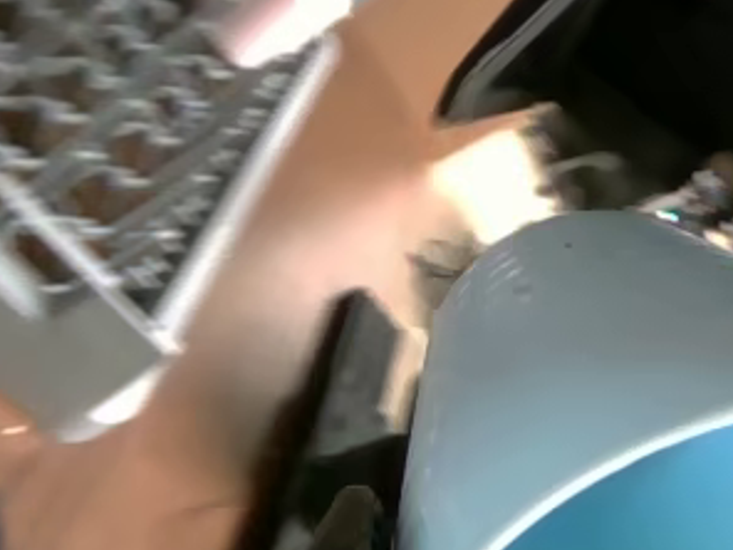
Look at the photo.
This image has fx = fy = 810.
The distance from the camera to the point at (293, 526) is 51 centimetres.
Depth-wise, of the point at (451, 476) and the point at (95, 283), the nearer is the point at (451, 476).
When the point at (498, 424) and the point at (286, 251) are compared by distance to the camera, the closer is the point at (498, 424).
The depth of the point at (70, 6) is 52 centimetres.
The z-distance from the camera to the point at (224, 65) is 62 centimetres.
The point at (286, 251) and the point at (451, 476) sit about 57 centimetres from each other.
